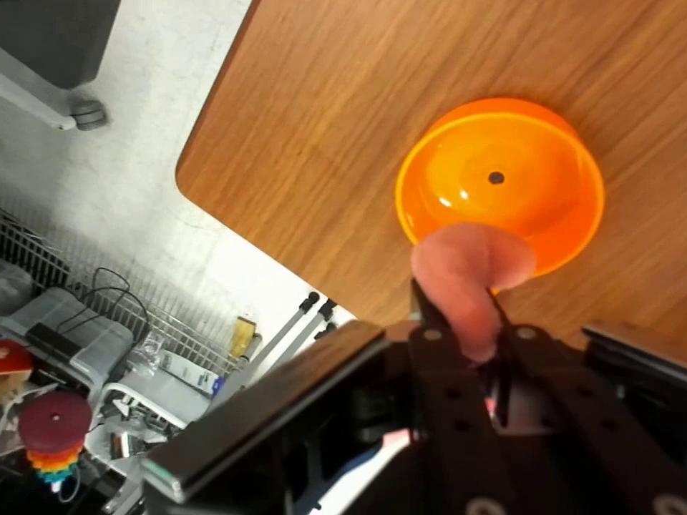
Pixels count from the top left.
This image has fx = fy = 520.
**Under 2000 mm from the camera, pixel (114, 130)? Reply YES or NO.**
YES

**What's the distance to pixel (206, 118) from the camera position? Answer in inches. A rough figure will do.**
11 in

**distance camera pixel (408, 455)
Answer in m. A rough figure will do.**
0.09 m

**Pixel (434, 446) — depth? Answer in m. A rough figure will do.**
0.09 m

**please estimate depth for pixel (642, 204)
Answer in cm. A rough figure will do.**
25 cm

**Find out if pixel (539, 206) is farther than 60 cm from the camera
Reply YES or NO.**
NO

